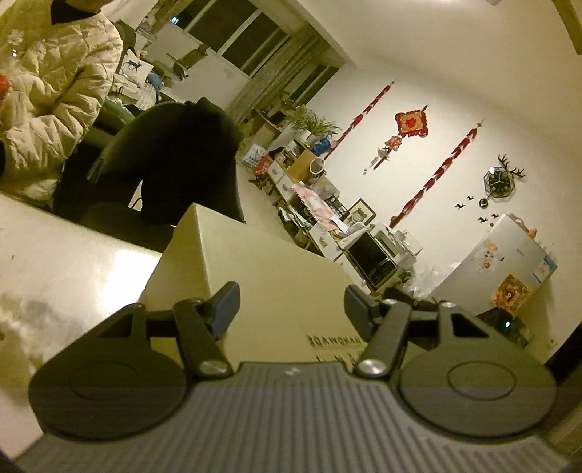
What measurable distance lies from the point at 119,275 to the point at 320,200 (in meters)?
2.76

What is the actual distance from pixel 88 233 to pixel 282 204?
294.0cm

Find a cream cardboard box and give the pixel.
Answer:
[262,277]

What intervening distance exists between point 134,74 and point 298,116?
7.068 feet

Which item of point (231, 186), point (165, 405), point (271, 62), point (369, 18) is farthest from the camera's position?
point (271, 62)

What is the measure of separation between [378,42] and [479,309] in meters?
3.34

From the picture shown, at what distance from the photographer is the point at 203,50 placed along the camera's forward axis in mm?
3232

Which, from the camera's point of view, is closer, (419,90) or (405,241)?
(405,241)

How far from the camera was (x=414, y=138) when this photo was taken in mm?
2464

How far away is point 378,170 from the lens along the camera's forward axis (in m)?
2.68

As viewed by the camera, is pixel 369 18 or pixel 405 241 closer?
pixel 405 241

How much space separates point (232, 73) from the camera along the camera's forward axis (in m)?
3.93

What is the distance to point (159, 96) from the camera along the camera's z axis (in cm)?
233.8

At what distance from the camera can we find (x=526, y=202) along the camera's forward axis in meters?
1.51

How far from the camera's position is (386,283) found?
195.9 centimetres

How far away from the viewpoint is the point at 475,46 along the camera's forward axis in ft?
5.22

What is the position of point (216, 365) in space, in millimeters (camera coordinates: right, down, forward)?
(-19, 34, 58)

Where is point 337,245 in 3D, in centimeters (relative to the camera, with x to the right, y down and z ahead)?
(38.8, 18.1, 237.4)
